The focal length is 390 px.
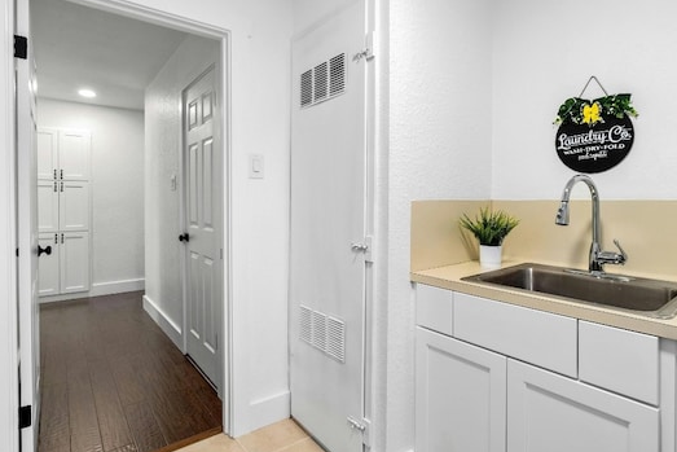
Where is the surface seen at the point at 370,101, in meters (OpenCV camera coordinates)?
(0.14, -0.52, 1.59)

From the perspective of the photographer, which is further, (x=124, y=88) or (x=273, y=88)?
(x=124, y=88)

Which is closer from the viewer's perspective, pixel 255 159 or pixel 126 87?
pixel 255 159

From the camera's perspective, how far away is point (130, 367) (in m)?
2.85

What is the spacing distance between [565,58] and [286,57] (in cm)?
137

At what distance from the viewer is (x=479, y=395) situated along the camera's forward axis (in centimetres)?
139

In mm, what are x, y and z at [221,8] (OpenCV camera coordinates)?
(-570, -1067, 1873)

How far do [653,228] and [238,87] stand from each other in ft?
6.30

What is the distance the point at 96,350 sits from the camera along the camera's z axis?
3.18 meters

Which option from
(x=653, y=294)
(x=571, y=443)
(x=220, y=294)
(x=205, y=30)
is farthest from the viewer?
(x=220, y=294)

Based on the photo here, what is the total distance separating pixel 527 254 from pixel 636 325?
0.91 metres

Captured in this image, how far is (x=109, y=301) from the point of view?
4.74 metres

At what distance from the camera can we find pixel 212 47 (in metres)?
2.44

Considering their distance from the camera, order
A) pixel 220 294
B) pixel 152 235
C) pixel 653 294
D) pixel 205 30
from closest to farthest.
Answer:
pixel 653 294 < pixel 205 30 < pixel 220 294 < pixel 152 235

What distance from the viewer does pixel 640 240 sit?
59.9 inches

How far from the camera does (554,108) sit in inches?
69.9

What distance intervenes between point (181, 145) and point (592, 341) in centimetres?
297

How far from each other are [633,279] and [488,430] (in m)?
0.78

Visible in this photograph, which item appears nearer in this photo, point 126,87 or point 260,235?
point 260,235

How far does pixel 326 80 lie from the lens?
181cm

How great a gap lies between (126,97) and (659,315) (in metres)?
5.20

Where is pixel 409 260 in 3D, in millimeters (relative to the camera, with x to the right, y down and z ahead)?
(305, 148, 1653)

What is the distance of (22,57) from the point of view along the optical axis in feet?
4.98
